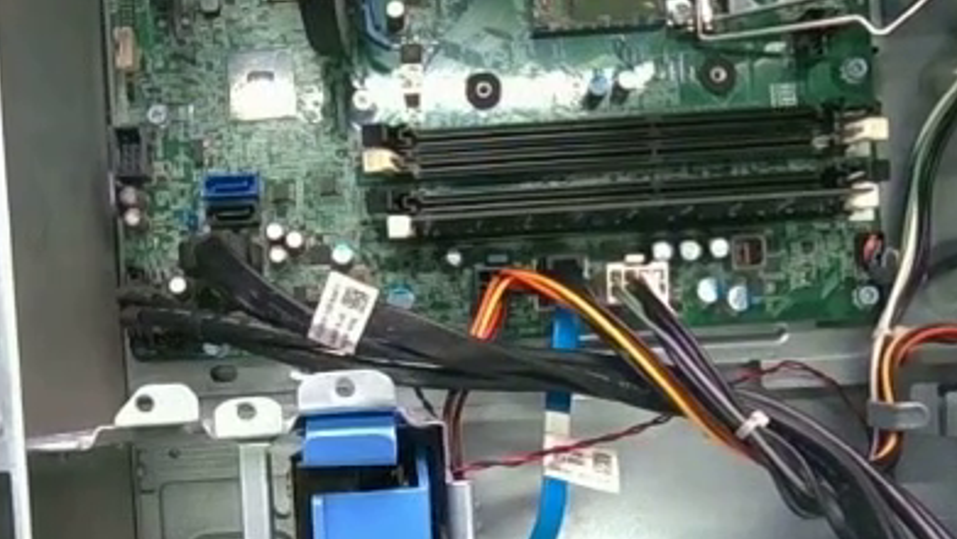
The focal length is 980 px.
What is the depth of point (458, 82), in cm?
31.1
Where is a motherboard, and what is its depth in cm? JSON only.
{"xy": [419, 57], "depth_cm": 31.0}
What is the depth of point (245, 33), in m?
0.312
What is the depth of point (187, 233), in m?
0.312
